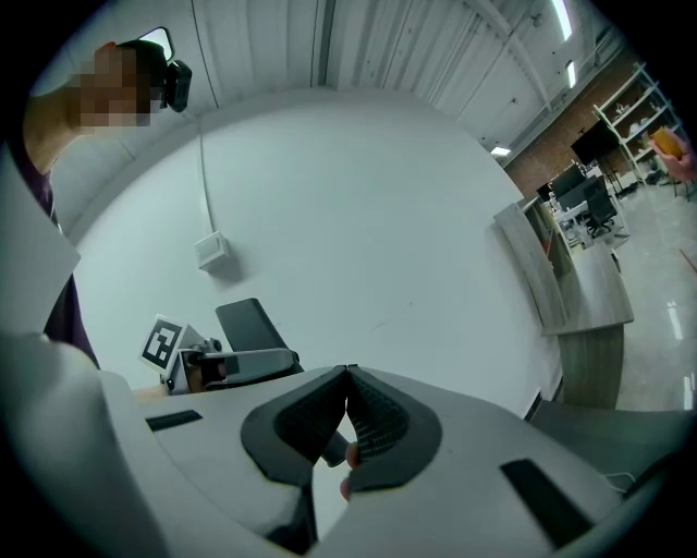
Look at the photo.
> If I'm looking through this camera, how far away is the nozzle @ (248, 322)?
0.214 meters
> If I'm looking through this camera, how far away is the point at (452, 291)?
0.504 meters
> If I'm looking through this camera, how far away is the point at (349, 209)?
0.517 meters
